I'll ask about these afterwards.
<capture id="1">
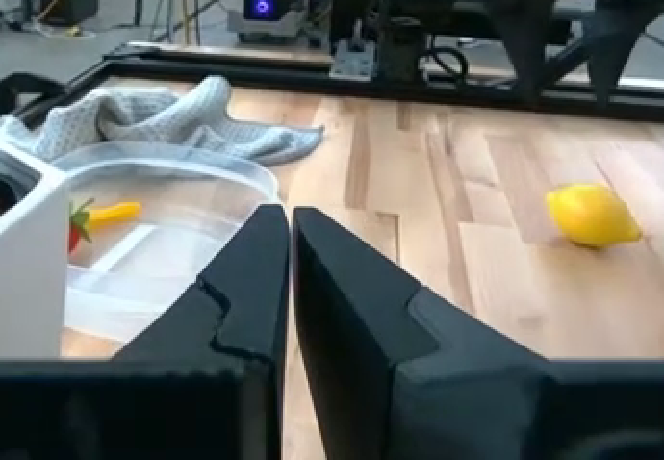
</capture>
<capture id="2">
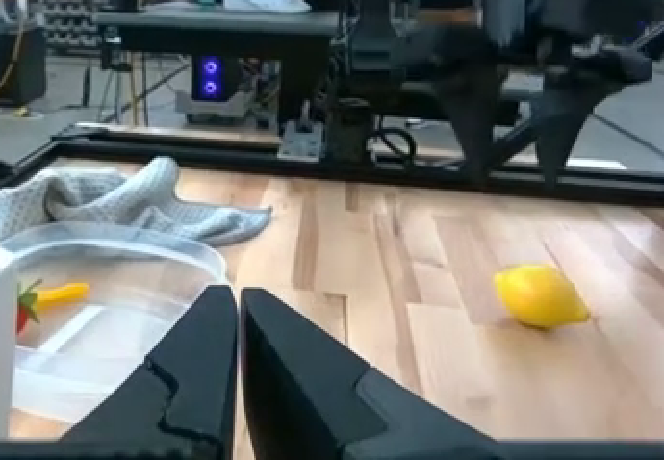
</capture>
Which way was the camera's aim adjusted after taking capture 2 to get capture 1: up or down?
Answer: down
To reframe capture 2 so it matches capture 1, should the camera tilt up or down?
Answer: down
